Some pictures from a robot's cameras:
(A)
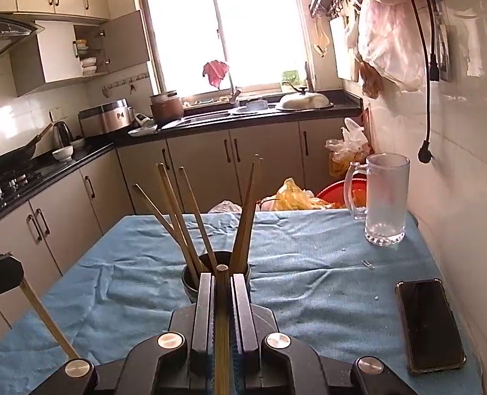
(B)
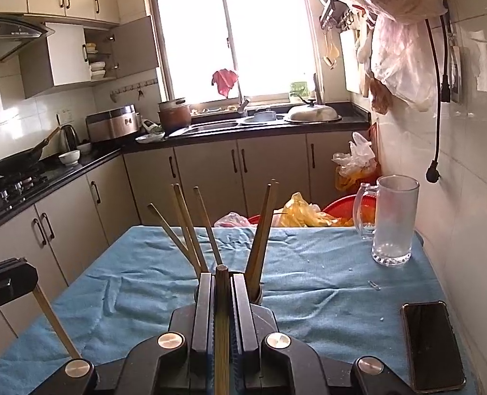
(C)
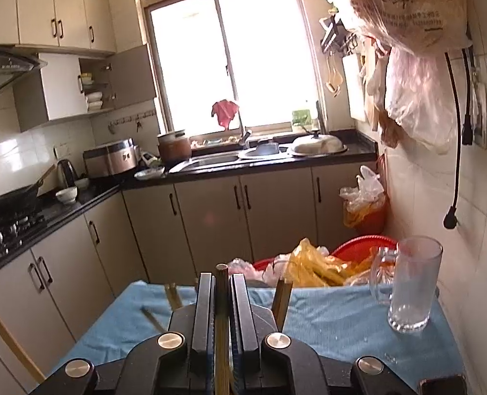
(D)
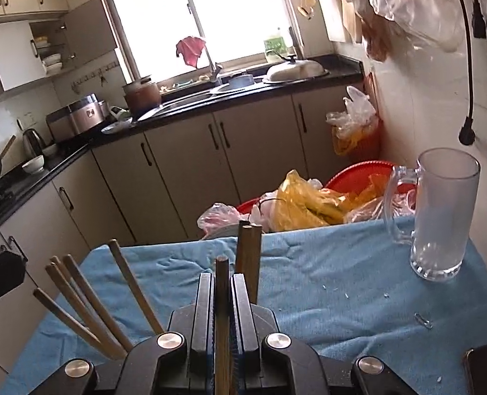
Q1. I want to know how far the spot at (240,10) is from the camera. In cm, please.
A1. About 163 cm.

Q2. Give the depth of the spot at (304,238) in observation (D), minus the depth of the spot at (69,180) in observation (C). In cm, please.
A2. -125 cm.

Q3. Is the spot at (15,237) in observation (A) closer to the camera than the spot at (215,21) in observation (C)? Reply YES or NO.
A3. YES.

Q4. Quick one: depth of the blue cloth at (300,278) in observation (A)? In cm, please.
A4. About 46 cm.

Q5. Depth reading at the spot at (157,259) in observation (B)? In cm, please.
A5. About 62 cm.

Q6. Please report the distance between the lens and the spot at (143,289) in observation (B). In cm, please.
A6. About 52 cm.

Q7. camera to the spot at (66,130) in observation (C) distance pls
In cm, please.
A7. About 190 cm.

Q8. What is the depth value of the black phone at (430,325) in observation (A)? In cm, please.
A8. About 31 cm.

